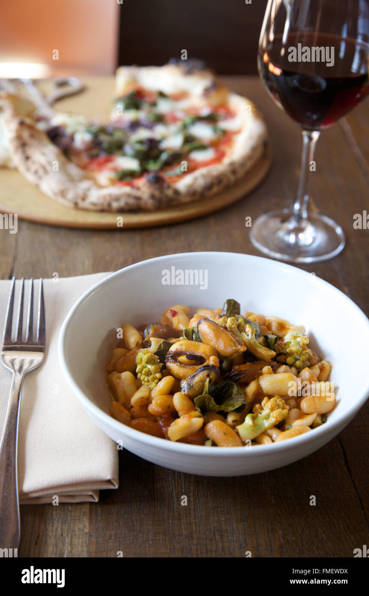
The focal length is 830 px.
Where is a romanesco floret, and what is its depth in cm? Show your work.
Location: (263, 418)
Edge pixels: (239, 435), (283, 401)
Span in the image = √((283 - 239)² + (435 - 401)²) = 56 px
Physical span ≈ 3.3 cm
Distance from the camera = focal length · physical span / span in the image = 830 · 3.3 / 56 = 48.9 cm
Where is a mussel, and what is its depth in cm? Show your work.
Location: (219, 338)
Edge pixels: (197, 323), (241, 353)
Span in the image = √((241 - 197)² + (353 - 323)²) = 53 px
Physical span ≈ 3.3 cm
Distance from the camera = focal length · physical span / span in the image = 830 · 3.3 / 53 = 51.7 cm
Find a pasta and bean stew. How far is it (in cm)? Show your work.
Location: (219, 377)
Edge pixels: (106, 371), (333, 385)
Span in the image = √((333 - 106)² + (385 - 371)²) = 227 px
Physical span ≈ 14.1 cm
Distance from the camera = focal length · physical span / span in the image = 830 · 14.1 / 227 = 51.6 cm
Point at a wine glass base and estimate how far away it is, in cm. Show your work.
Location: (297, 236)
Edge pixels: (251, 232), (344, 241)
Span in the image = √((344 - 251)² + (241 - 232)²) = 93 px
Physical span ≈ 8.7 cm
Distance from the camera = focal length · physical span / span in the image = 830 · 8.7 / 93 = 77.6 cm
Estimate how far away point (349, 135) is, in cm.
98.6
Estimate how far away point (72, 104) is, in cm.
101.7
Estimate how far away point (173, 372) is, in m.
0.518
